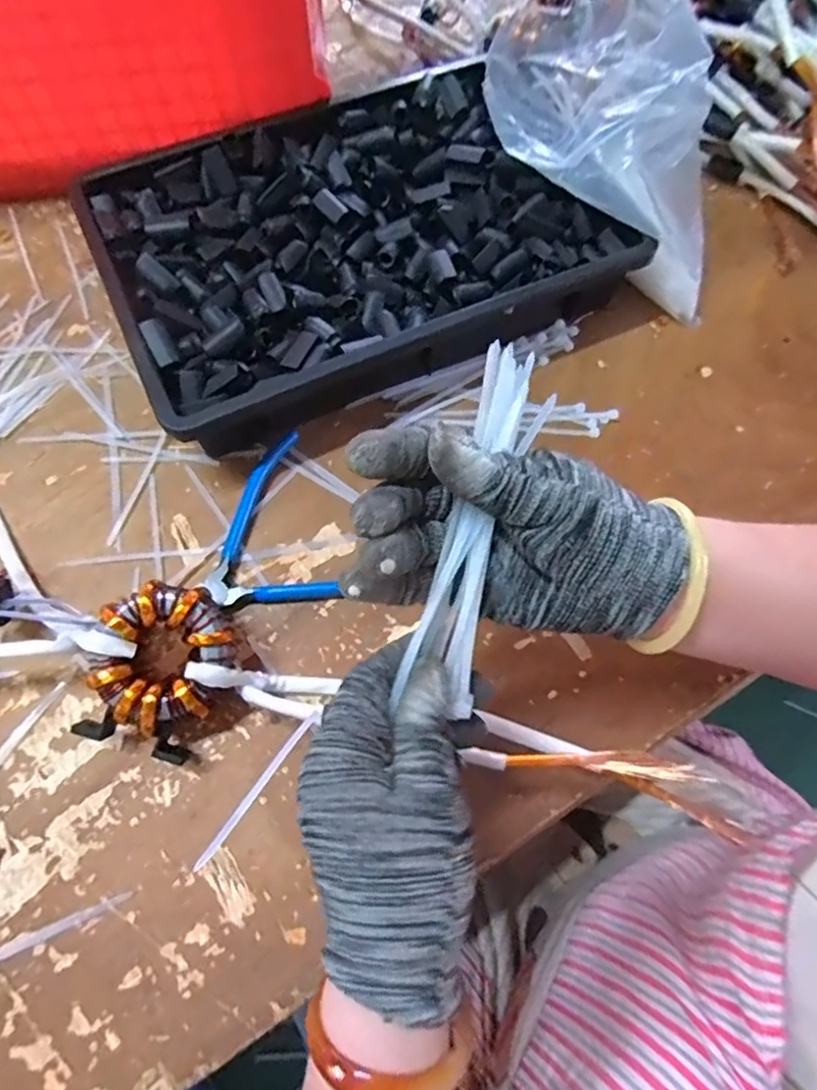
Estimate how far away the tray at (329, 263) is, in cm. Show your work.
Edge pixels: (161, 429), (654, 240)
True size: about 40.3 cm
Apparent size = sqrt((654 - 161)^2 + (429 - 240)^2) = 528 px
Focal length: about 600 px
Depth = focal length * true size / apparent size = 600 * 40.3 / 528 = 45.8 cm
